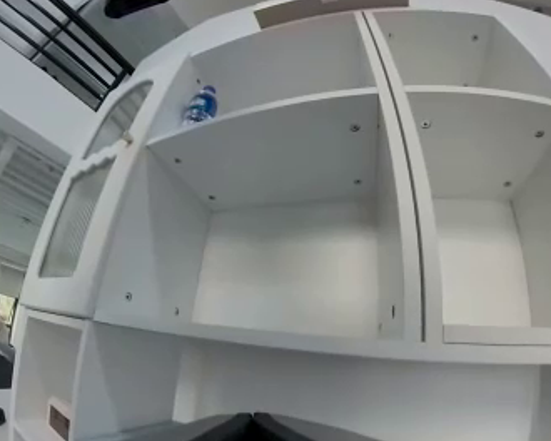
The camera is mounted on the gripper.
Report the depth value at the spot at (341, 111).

0.357 m

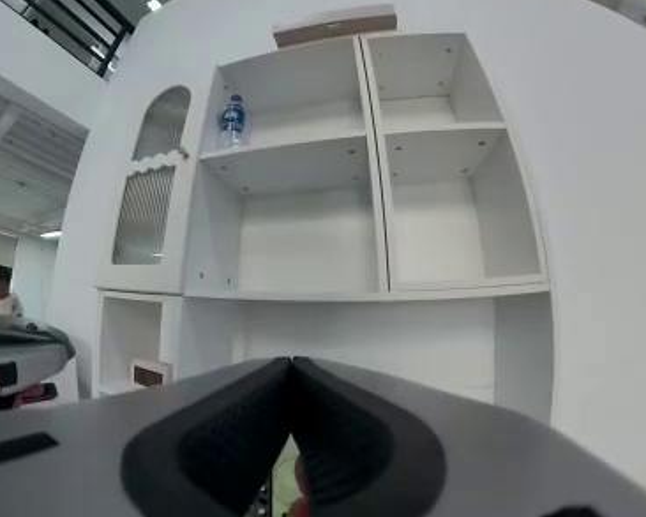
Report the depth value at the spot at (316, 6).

0.935 m

